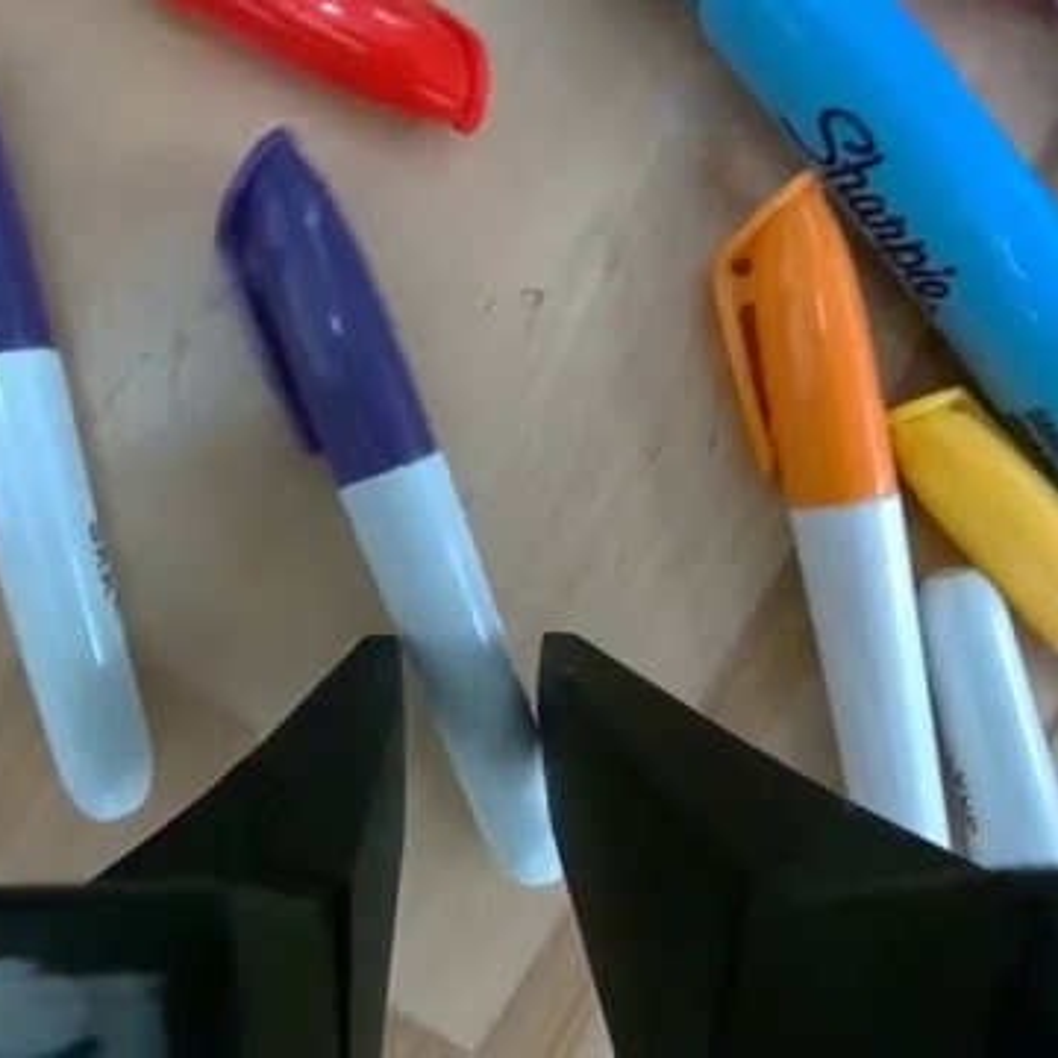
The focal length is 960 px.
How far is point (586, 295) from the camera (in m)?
0.11
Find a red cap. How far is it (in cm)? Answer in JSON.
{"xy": [392, 48], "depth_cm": 10.3}
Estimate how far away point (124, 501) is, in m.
0.11
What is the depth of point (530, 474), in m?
0.11
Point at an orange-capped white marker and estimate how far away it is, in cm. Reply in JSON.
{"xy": [797, 336], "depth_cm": 10.8}
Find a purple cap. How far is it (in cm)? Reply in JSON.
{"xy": [333, 362], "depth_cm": 10.1}
